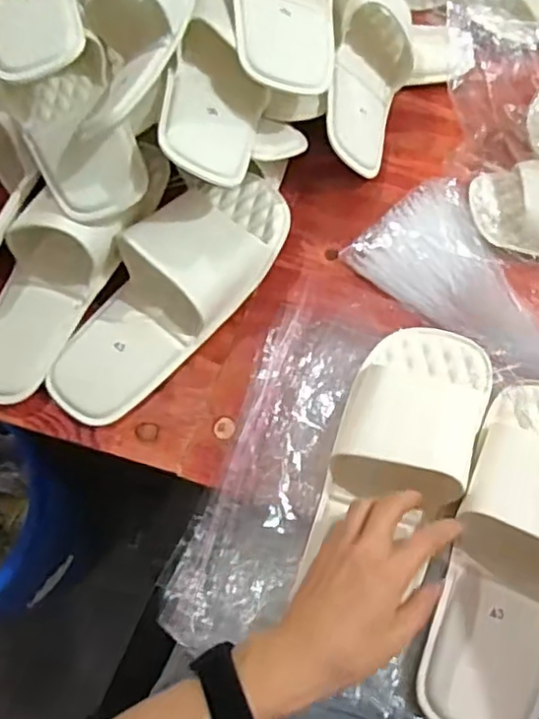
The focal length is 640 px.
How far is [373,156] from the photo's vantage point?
630 mm

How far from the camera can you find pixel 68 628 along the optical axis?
1037mm

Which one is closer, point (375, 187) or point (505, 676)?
point (505, 676)

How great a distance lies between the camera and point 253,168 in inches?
24.42

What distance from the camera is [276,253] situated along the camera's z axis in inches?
23.16

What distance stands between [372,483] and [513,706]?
185 millimetres

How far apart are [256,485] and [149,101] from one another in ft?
1.146

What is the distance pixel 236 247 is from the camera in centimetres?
57.6

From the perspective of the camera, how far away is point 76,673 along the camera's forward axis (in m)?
1.032

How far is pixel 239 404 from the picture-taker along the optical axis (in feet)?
1.845

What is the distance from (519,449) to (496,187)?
0.887 ft

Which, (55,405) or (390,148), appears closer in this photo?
(55,405)

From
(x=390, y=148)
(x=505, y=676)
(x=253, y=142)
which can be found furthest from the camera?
(x=390, y=148)

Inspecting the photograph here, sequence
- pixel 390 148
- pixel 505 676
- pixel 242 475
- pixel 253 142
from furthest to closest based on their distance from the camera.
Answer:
1. pixel 390 148
2. pixel 253 142
3. pixel 242 475
4. pixel 505 676

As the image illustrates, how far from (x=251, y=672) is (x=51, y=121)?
47.7 centimetres

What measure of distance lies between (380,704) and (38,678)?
75.2 centimetres

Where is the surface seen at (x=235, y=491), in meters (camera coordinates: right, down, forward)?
(-0.026, 0.108, 0.527)

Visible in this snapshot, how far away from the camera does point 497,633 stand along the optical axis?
44.4 cm

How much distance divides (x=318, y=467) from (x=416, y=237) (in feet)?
0.763

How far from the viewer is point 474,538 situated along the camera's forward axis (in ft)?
1.701

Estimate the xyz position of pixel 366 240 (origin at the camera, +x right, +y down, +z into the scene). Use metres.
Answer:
(0.094, -0.113, 0.602)

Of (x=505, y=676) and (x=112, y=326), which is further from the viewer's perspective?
(x=112, y=326)

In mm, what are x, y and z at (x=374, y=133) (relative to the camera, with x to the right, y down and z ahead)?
(108, -228, 636)
